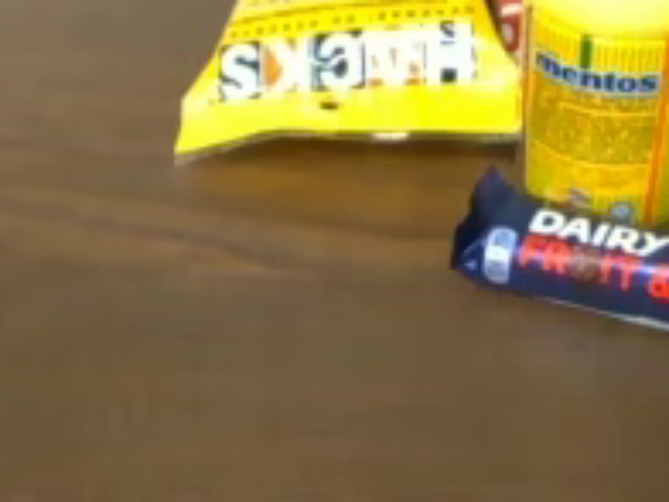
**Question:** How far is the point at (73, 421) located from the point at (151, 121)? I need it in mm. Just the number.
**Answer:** 132

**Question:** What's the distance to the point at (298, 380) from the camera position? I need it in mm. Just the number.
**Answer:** 304

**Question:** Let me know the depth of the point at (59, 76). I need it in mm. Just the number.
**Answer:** 422

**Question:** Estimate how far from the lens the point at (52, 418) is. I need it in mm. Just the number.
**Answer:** 301

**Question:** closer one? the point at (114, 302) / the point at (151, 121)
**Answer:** point at (114, 302)

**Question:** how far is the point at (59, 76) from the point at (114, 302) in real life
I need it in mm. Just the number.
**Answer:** 127

